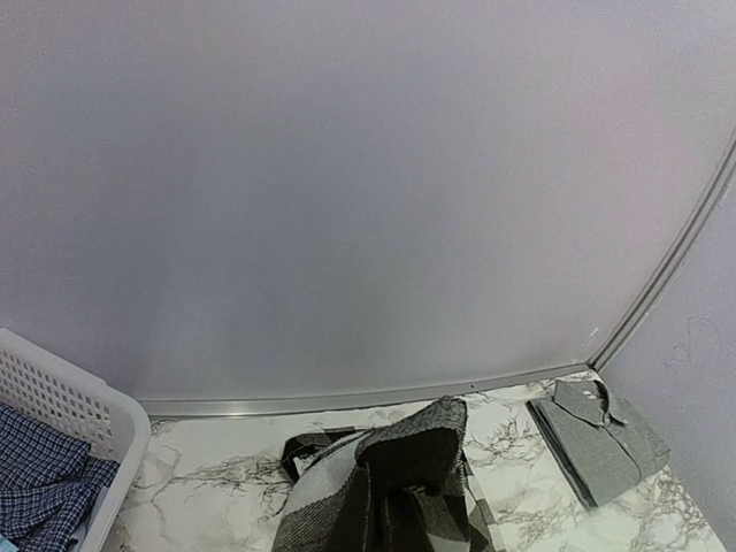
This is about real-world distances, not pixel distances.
- Find the distance between point (405, 524) and point (186, 18).
- They're about 29.7 centimeters apart.
- From where this photo was taken, how far away is point (672, 156)?
- Point (672, 156) sits about 46.0 centimeters away.
- How far is point (108, 354) located from point (520, 454)?
- Best guess: 54.7 centimeters.
- distance point (657, 301) and point (672, 156)
- It's about 34.9 centimeters.
- how far away is point (520, 454) from the camera in this shot
- Somewhere near 50.0 centimeters.
- What is the distance between the camera and point (405, 524)?
- Somewhere near 6.5 centimeters.
